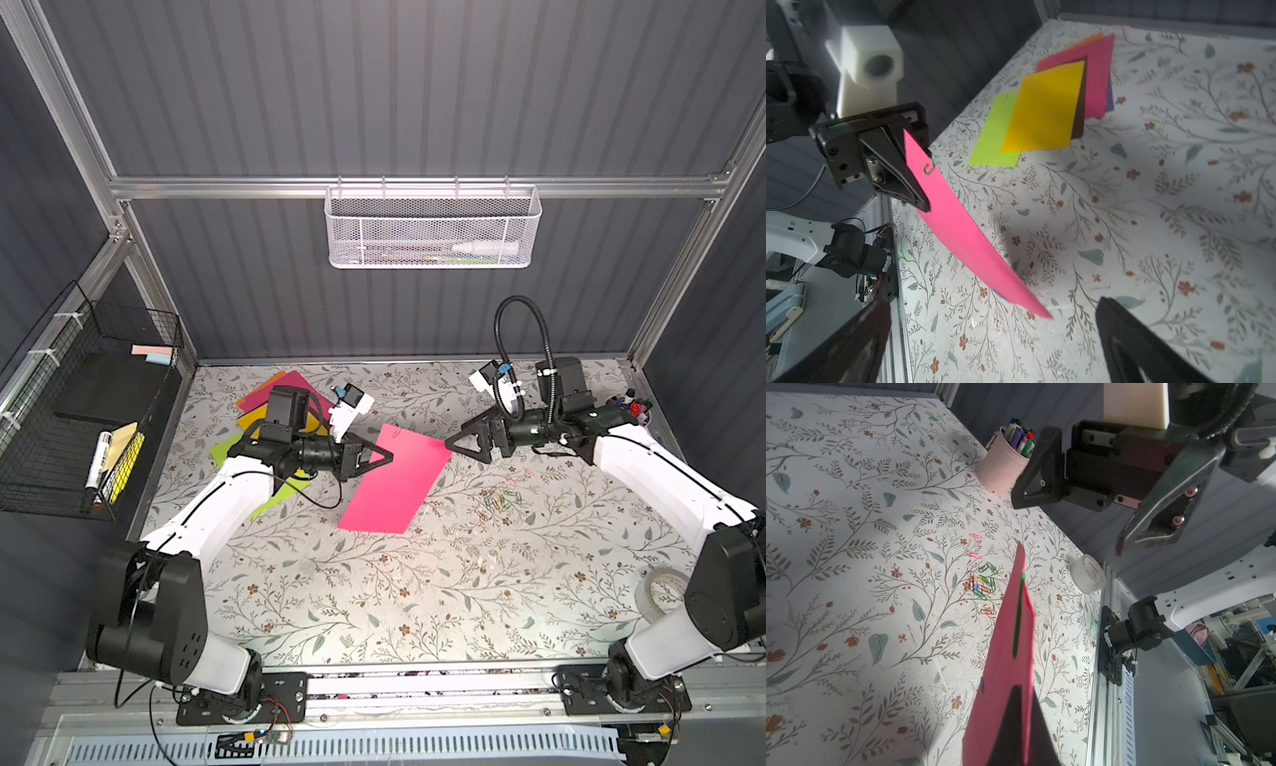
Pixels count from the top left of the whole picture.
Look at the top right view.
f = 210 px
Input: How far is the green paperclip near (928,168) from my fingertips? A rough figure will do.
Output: 11 cm
